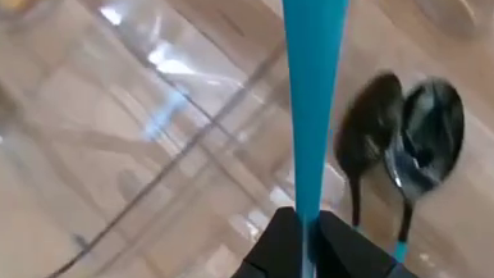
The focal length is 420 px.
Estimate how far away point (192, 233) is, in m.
0.276
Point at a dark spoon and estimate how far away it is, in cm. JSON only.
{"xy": [426, 144], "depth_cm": 23.5}
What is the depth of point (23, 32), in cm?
32.2
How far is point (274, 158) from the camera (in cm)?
27.0
